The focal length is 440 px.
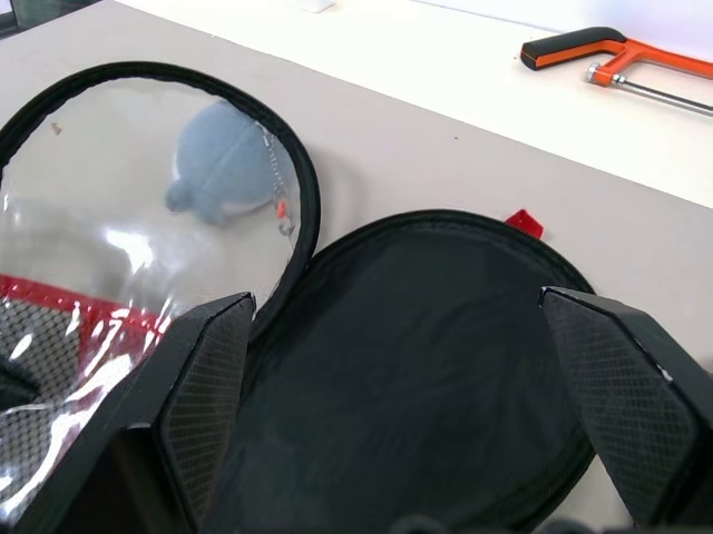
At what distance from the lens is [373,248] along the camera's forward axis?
0.283 metres

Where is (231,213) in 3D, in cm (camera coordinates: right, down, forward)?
(-7.8, -3.5, 29.5)

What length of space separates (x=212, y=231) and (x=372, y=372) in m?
0.142

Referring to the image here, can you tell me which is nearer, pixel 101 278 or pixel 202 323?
pixel 202 323

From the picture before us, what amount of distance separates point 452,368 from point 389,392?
0.120 ft

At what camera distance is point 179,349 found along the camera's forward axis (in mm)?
70

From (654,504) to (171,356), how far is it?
77 mm

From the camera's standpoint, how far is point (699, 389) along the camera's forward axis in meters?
0.062

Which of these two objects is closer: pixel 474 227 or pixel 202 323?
pixel 202 323

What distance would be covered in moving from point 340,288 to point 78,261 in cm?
16.4

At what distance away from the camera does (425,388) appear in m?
0.230

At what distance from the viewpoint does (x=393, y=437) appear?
0.216 meters

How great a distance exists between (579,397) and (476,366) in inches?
5.99

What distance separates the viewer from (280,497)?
205 mm

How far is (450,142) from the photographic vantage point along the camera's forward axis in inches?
14.89

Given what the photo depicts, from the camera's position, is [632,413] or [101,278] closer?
[632,413]

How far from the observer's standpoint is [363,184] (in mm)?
338

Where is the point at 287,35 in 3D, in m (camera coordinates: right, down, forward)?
(-0.078, -0.297, 0.563)

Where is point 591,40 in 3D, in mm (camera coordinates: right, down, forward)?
(262, -243, 469)

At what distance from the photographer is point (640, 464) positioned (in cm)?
6.8
